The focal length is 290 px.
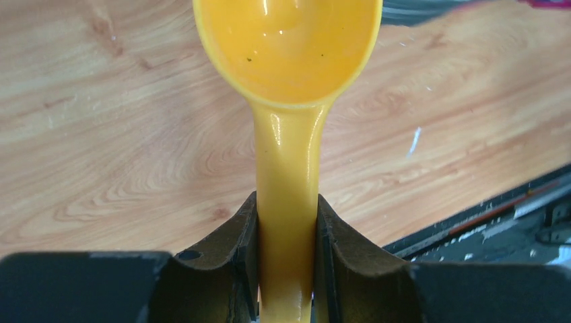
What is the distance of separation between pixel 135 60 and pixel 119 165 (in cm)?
8.6

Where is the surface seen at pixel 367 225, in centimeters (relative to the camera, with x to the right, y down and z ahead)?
(8.5, 6.8, 32.4)

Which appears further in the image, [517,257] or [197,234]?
[517,257]

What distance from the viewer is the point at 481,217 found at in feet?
1.213

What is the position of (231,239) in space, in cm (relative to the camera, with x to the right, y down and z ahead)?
(-1.8, 2.3, 8.7)

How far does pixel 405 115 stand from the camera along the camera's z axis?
0.295 meters

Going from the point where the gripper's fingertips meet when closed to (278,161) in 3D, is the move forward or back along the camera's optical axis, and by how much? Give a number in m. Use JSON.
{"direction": "back", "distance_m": 0.050}

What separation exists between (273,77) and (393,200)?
0.268m

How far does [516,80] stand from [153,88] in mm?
370

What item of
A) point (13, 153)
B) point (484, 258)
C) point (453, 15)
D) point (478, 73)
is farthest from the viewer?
point (484, 258)

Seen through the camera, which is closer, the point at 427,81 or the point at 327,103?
the point at 327,103

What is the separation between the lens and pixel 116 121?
0.229 m

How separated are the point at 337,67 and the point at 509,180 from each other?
0.377 metres

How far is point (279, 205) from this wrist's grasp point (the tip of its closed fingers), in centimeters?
4.5

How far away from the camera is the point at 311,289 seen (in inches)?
4.58

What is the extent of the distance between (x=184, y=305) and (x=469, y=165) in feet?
1.214

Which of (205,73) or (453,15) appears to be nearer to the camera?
(205,73)

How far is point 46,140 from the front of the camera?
8.68 inches

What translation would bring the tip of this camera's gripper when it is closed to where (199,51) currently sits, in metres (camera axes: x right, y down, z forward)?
(-0.071, -0.107, 0.080)

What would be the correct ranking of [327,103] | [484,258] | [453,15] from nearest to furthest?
[327,103] < [453,15] < [484,258]

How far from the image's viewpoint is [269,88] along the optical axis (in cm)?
9.2

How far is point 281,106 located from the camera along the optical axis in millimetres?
92

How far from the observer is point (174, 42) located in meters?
0.223

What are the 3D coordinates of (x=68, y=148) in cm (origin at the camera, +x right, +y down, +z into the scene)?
(-17.5, -1.2, 22.6)

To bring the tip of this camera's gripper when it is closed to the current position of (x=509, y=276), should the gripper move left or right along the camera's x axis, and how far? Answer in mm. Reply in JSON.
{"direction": "right", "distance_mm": 26}

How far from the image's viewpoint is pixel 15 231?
23.4 centimetres

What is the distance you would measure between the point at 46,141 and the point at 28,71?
5.1 cm
